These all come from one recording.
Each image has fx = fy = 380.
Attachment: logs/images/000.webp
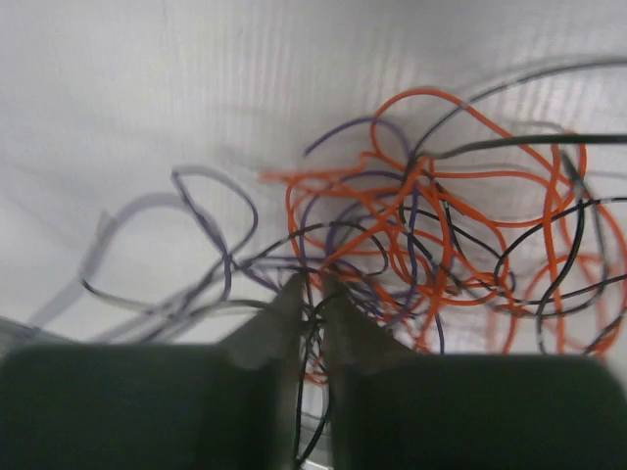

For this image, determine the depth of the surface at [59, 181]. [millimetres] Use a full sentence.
Looking through the camera, the surface at [59, 181] is about 208 mm away.
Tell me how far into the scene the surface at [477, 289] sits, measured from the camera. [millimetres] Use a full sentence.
The estimated depth of the surface at [477, 289] from the camera is 166 mm.
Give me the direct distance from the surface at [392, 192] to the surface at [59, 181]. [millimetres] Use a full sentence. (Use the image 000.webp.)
The actual distance between the surface at [392, 192] and the surface at [59, 181] is close to 180 mm.
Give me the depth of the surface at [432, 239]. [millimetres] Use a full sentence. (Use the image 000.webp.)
Relative to the camera, the surface at [432, 239] sits at a depth of 162 mm.
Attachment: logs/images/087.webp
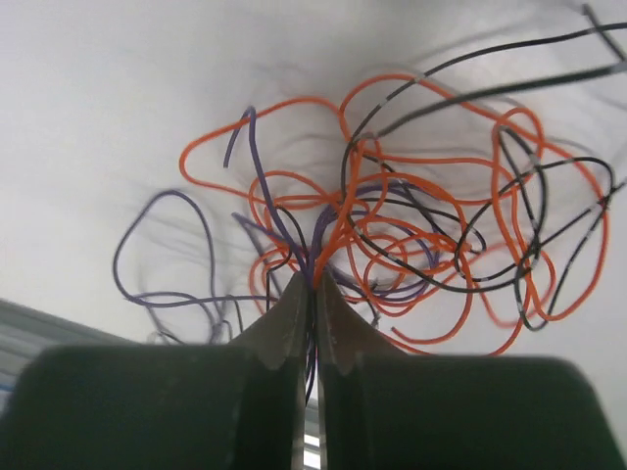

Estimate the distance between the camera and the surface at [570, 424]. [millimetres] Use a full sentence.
The camera is separated from the surface at [570, 424] by 29 mm.
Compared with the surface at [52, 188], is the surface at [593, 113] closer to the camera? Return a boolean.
true
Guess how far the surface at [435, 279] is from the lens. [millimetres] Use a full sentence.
The image puts the surface at [435, 279] at a depth of 193 mm.
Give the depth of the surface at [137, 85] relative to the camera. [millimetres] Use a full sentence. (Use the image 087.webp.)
The z-distance from the camera to the surface at [137, 85] is 164 mm.
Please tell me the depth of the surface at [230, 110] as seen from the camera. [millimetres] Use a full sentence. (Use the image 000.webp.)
The distance from the camera to the surface at [230, 110] is 168 mm.
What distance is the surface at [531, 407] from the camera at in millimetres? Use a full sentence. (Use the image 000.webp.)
The distance from the camera to the surface at [531, 407] comes out to 31 mm.
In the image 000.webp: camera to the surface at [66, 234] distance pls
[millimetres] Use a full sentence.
The surface at [66, 234] has a depth from the camera of 221 mm.
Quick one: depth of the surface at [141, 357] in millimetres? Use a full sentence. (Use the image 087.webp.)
From the lens, the surface at [141, 357] is about 33 mm away.
